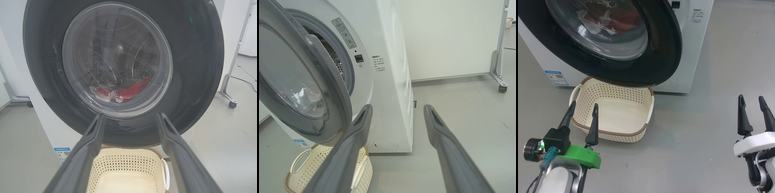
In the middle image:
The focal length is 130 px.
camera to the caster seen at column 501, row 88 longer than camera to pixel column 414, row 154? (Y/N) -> Y
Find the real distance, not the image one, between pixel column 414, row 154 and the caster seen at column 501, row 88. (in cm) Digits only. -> 69.7
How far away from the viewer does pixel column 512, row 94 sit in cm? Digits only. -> 75.1
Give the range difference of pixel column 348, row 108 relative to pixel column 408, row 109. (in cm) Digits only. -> -29.7
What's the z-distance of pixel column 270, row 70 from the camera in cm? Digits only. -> 46.2
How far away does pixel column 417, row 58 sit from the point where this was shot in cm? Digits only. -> 92.9
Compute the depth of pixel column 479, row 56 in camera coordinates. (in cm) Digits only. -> 84.8
